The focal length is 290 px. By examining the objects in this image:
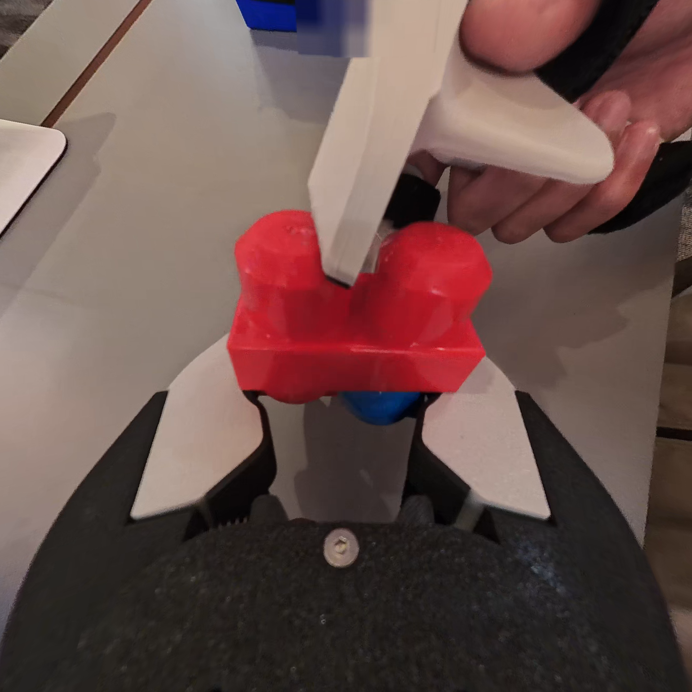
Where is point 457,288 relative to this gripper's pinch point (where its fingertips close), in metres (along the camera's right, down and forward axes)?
(0.024, -0.002, -0.083)

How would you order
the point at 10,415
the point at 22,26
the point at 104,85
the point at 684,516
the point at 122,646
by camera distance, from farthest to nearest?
1. the point at 22,26
2. the point at 104,85
3. the point at 10,415
4. the point at 684,516
5. the point at 122,646

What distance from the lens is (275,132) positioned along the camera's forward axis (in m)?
0.267

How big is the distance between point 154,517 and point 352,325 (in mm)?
57

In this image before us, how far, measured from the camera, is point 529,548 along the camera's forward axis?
0.052 metres

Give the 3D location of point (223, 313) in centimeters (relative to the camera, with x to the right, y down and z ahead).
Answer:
(-9.2, -2.4, 21.9)

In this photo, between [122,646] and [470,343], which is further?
[470,343]

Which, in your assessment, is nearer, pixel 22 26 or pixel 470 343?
pixel 470 343

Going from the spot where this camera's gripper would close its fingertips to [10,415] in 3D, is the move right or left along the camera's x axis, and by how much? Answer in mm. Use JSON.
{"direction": "left", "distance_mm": 253}

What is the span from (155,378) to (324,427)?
13.1 cm

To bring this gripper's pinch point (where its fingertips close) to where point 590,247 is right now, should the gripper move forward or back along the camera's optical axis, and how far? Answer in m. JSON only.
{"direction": "forward", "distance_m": 0.048}

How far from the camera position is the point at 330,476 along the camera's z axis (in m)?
0.174

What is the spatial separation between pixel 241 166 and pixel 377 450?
266 millimetres

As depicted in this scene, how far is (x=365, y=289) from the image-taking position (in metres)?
0.069

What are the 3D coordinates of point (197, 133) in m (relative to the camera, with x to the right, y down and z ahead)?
(-0.145, -0.206, 0.283)

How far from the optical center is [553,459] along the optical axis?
2.66 inches

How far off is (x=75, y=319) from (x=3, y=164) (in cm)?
23.2

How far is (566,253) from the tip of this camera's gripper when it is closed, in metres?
0.163

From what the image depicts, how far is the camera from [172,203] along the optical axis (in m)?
0.260

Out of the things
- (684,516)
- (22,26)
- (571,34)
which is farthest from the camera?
(22,26)

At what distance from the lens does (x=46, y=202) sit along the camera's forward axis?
286 millimetres

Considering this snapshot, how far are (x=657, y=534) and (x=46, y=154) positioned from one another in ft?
1.969

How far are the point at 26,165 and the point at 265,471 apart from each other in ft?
1.452

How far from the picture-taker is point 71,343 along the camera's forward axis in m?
0.231

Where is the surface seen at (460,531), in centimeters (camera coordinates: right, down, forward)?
(2.0, 3.3, 5.1)

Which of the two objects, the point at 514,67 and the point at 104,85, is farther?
the point at 104,85

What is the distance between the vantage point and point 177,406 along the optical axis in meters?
0.082
